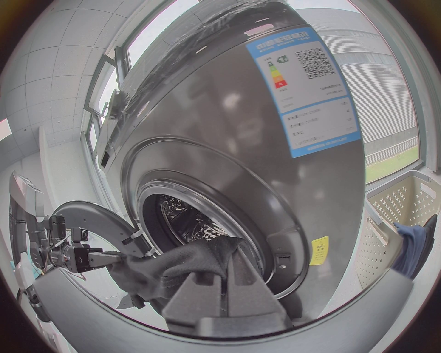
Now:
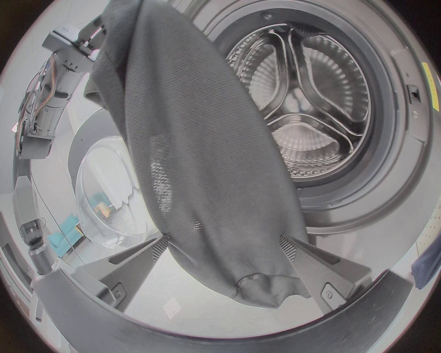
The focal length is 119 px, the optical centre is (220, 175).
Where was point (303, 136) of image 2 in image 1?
hidden
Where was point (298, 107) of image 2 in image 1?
hidden
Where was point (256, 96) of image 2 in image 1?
hidden
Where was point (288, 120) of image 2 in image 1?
hidden
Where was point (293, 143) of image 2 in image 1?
hidden
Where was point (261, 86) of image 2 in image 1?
hidden
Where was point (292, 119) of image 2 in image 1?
hidden
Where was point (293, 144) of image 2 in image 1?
hidden
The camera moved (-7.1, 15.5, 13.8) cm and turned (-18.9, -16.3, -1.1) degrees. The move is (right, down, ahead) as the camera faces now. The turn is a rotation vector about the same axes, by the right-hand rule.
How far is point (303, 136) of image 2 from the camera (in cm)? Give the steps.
In image 1: hidden, so can't triangulate
Depth by eye ≈ 35.8 cm
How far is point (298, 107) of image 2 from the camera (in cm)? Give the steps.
In image 1: hidden, so can't triangulate
Depth by eye ≈ 30.8 cm
